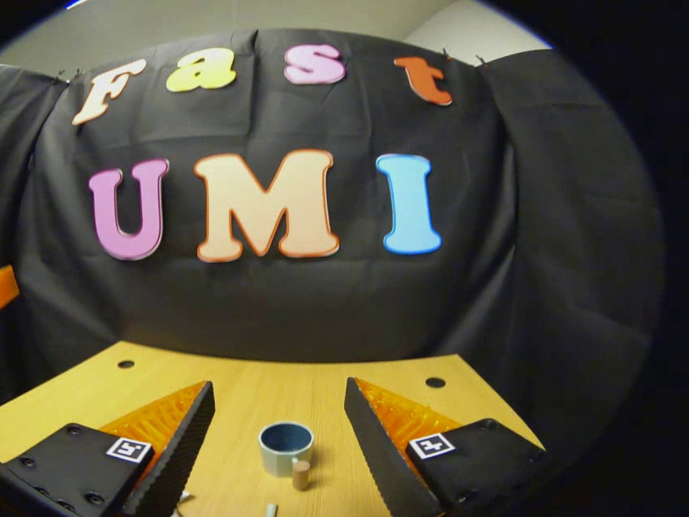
Query: I'd like the distance from the camera to the black cloth wall at <280, 312>. Answer in centimetres.
Result: 67.4 cm
Query: I'd like the distance from the camera to the spot at pixel <269, 217>. Answer in centimetres.
Result: 64.9 cm
Query: I'd like the distance from the camera to the spot at pixel <101, 253>. Answer in centimetres.
Result: 50.4 cm
